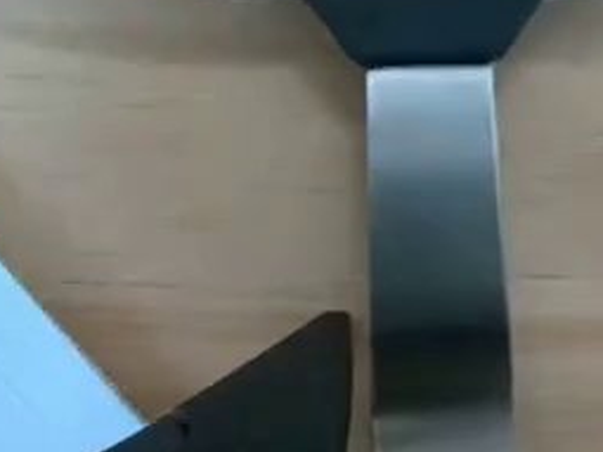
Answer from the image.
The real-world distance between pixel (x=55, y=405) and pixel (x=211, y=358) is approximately 0.9 inches.
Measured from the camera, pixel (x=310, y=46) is 4.1 inches away.
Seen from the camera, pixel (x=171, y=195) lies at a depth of 4.4 inches.
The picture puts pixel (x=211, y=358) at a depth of 4.8 inches.
